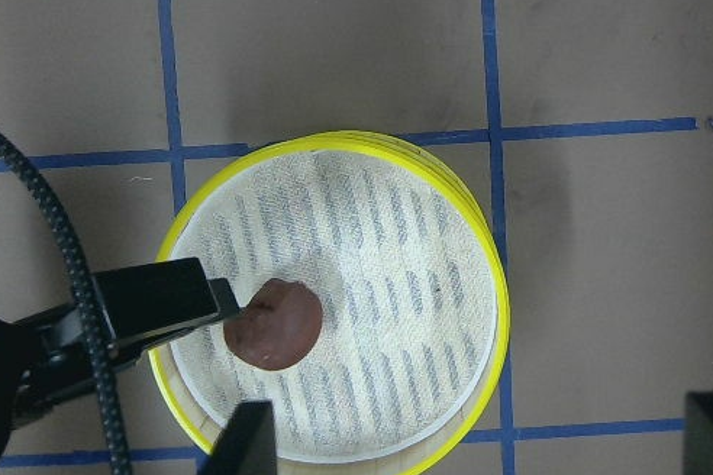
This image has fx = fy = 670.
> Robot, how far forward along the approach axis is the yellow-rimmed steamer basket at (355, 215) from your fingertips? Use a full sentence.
The forward offset of the yellow-rimmed steamer basket from the gripper's fingertips along the gripper's pointing direction is 11.0in.
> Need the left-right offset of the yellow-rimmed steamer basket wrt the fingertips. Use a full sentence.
Compared with the fingertips, the yellow-rimmed steamer basket sits off to the side by 2.3in to the left.
